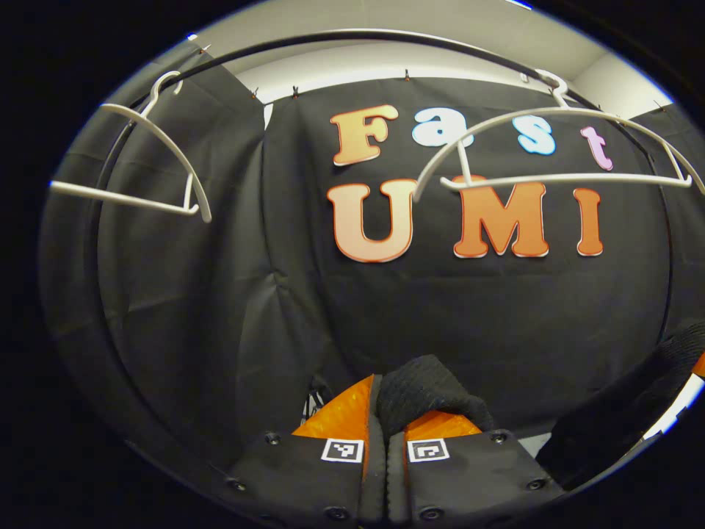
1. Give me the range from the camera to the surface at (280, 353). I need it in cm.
82.3 centimeters
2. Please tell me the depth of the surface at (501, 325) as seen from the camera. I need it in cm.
66.7 centimeters
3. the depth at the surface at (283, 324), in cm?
86.8 centimeters
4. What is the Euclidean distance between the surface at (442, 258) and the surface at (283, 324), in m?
0.653 meters
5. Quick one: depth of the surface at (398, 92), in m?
0.754 meters
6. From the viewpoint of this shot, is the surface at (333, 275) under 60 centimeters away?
no
